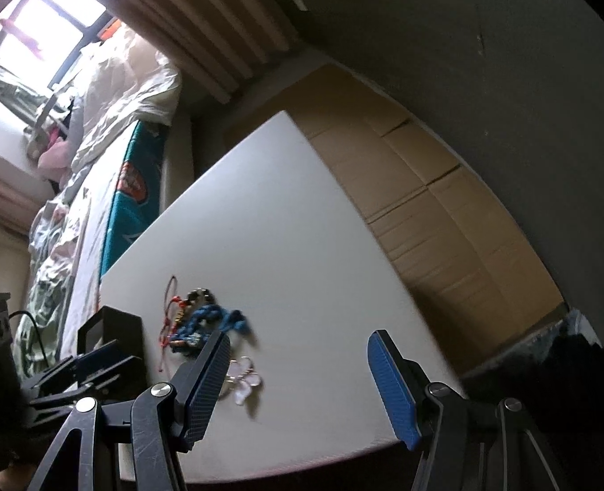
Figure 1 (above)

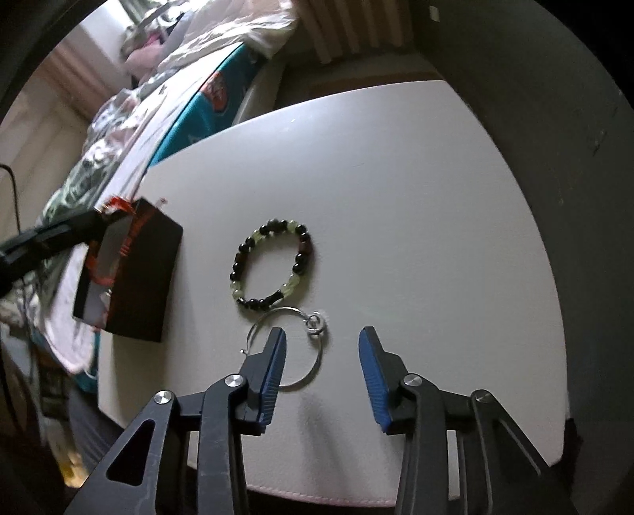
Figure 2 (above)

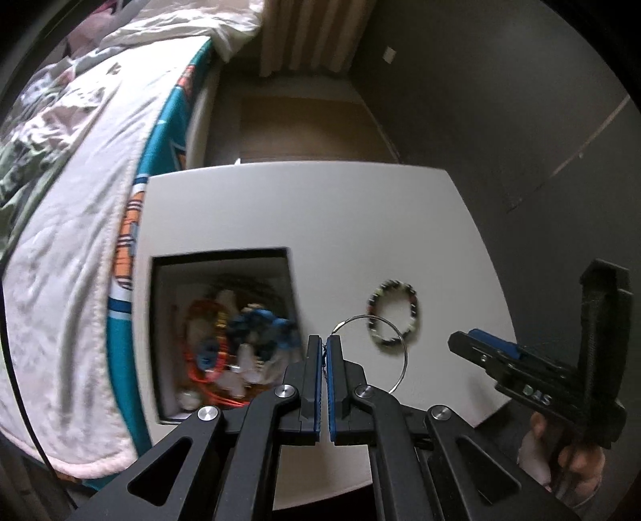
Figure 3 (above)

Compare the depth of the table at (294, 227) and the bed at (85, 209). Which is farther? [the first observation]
The bed

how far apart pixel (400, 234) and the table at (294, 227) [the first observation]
19.4 in

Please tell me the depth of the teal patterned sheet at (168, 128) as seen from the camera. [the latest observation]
11.6 in

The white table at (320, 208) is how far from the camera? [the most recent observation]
10.4 in

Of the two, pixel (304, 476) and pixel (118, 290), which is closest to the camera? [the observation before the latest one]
Pixel (304, 476)

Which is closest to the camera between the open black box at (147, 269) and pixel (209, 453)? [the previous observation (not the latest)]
Pixel (209, 453)

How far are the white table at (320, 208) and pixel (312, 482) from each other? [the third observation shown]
10.9 in

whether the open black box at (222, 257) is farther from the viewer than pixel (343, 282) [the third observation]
No

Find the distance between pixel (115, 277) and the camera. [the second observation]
5.4 in

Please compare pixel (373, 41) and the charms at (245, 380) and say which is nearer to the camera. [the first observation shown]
The charms at (245, 380)

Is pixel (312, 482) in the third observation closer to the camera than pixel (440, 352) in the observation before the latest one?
No

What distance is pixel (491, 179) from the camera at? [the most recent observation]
22.7 in

